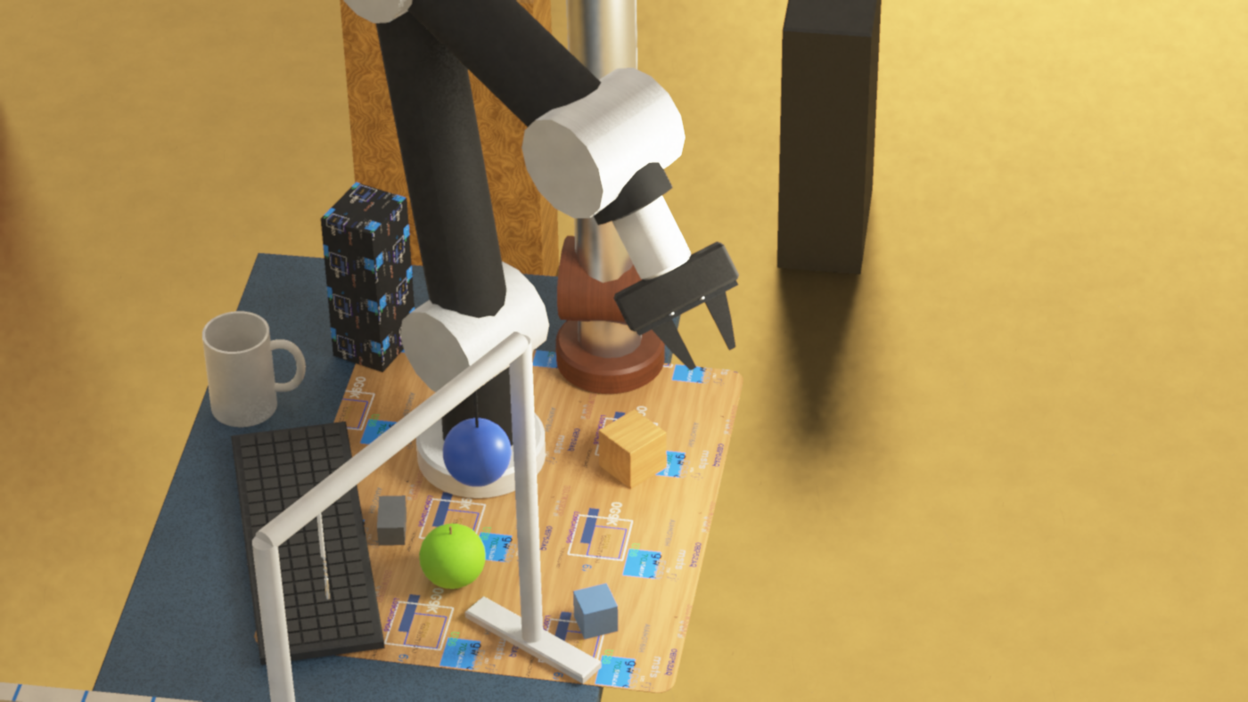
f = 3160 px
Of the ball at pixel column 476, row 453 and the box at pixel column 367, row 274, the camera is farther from the box.
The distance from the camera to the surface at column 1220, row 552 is four hundred fifty-four centimetres.
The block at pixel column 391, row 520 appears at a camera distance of three hundred forty-two centimetres.
